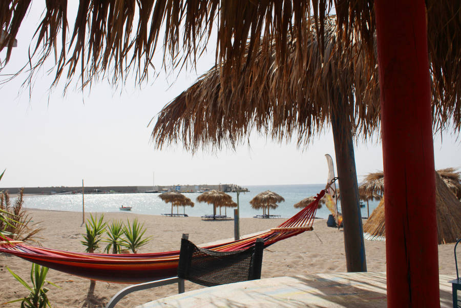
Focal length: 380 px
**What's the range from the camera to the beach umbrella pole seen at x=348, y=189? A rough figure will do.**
It's roughly 14 feet from the lens.

